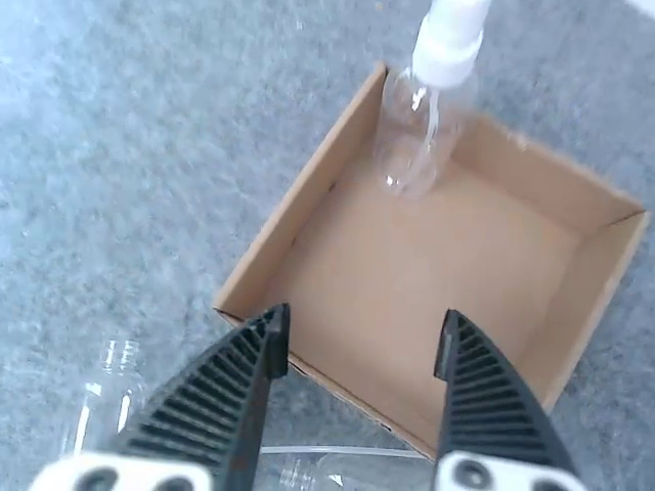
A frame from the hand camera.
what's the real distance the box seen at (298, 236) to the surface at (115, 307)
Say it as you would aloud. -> One hundred nineteen millimetres.
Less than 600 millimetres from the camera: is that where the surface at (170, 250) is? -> Yes.
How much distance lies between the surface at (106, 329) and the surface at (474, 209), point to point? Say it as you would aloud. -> Two hundred thirty-three millimetres.
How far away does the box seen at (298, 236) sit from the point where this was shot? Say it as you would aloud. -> Two hundred eighty-two millimetres.
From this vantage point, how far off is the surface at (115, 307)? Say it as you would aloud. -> Two hundred eighty-one millimetres.
